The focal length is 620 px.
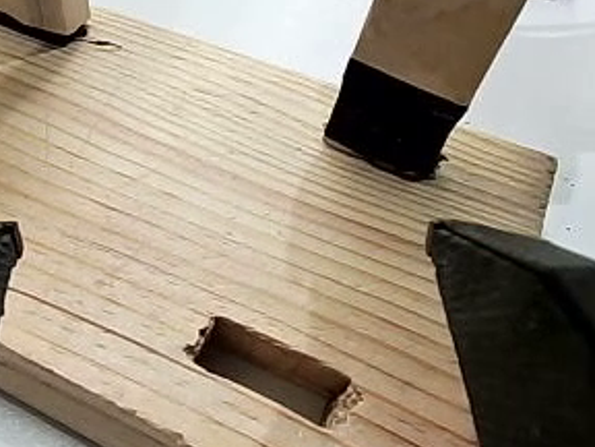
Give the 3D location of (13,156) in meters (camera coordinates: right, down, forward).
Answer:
(-0.088, -0.021, 0.184)

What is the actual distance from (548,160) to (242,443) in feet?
0.46

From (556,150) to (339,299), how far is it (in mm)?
133

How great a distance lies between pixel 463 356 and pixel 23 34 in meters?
0.20

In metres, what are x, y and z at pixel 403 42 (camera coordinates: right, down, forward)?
(0.030, -0.052, 0.184)

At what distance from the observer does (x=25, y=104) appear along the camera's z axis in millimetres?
199

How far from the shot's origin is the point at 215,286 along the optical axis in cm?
16.6

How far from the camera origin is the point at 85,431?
0.15 meters

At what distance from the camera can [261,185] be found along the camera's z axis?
0.19 meters

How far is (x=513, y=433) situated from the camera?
3.10 inches

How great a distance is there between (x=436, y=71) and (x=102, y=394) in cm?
12.6

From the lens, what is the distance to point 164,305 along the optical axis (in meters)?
0.16

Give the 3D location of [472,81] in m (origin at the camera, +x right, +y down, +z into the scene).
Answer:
(0.048, -0.040, 0.183)

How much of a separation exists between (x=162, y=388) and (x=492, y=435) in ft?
0.27

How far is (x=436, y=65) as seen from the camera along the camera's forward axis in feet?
0.60

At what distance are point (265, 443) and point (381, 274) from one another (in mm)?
58

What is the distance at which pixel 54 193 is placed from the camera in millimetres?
177

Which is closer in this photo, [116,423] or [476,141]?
[116,423]

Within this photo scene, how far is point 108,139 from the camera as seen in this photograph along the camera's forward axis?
0.638 ft
